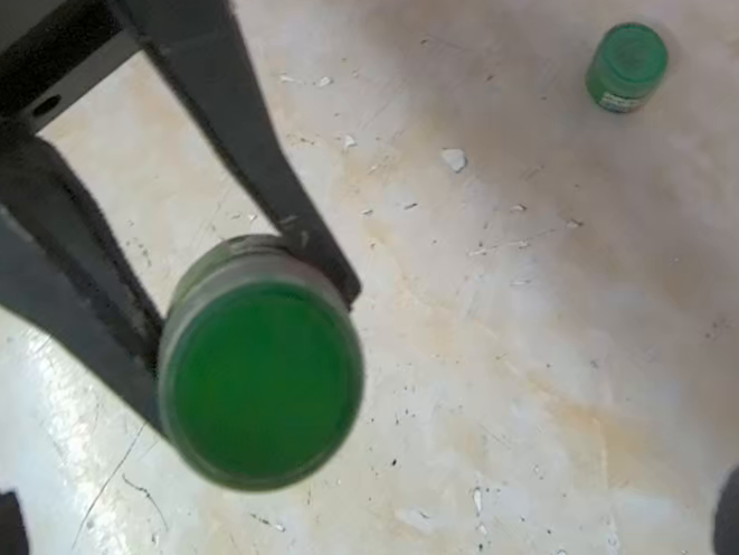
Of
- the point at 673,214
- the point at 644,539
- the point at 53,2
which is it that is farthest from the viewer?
the point at 673,214

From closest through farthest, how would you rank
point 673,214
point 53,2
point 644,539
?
1. point 53,2
2. point 644,539
3. point 673,214

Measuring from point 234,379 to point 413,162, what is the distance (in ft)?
0.904

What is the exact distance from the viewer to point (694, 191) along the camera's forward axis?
376 millimetres

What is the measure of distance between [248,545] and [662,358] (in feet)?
0.657

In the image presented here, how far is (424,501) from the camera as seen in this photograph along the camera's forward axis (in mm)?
357

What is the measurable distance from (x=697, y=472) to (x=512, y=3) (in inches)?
9.13

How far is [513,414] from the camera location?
0.362m

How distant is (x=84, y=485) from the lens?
1.211ft

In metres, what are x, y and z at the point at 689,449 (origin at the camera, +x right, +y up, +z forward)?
(0.140, -0.065, 0.354)

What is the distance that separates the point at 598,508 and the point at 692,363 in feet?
0.243

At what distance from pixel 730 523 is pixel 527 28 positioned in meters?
0.334

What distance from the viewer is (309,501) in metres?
0.361

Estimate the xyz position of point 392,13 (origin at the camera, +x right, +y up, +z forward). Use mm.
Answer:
(13, 140, 406)

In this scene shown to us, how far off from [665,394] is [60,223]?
11.52 inches

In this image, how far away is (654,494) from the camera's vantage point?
13.85 inches

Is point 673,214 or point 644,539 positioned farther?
point 673,214

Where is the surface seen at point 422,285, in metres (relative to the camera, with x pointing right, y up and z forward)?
(0.025, 0.000, 0.376)

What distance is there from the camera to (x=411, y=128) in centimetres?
39.2

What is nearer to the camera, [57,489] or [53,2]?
[53,2]

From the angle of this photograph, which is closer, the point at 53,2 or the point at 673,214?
the point at 53,2

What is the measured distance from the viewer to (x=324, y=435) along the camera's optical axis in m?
0.130

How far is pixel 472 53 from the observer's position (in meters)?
0.399
